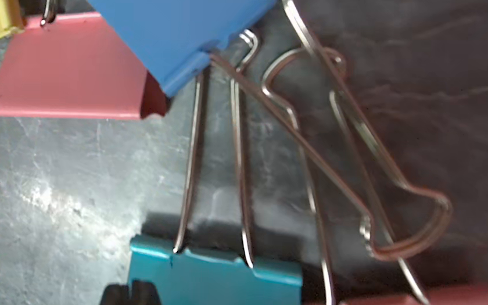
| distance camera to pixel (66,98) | 103 mm |
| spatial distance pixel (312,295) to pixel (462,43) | 77 mm |
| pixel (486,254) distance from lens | 129 mm |
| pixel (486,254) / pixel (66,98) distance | 118 mm |
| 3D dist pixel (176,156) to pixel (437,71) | 74 mm |
